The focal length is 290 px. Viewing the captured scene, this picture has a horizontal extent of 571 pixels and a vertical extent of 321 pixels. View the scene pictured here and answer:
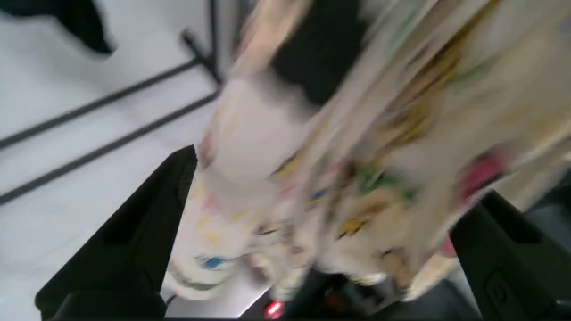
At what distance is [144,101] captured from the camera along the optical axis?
83.7 cm

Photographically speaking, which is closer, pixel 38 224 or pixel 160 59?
pixel 38 224

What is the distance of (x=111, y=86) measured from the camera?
83.7 centimetres

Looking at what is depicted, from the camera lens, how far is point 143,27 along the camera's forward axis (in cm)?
94.5

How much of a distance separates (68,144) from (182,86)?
0.341 m

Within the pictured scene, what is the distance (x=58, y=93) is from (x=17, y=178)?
256 millimetres

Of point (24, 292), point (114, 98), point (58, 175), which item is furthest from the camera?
point (114, 98)

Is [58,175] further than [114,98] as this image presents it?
No

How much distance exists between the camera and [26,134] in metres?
0.736

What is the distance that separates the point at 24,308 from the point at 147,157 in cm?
40.1

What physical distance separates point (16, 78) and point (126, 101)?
0.295 metres

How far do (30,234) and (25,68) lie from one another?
0.485 meters

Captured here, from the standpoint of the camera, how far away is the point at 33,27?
2.808ft

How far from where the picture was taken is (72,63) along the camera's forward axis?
842 millimetres

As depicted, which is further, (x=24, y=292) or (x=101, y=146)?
(x=101, y=146)

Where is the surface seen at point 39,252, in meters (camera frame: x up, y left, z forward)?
(-0.202, 0.544, 0.639)

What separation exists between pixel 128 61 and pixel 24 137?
343 mm

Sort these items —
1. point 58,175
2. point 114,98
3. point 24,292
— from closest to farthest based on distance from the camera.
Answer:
point 24,292, point 58,175, point 114,98

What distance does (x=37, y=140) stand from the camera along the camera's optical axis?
735 mm

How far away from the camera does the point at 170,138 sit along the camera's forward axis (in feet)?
2.643

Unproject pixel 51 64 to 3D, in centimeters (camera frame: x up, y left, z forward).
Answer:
(28.2, 67.2, 82.8)

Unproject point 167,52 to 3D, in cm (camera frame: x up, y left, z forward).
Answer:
(35.2, 37.3, 92.2)

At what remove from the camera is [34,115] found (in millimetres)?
761
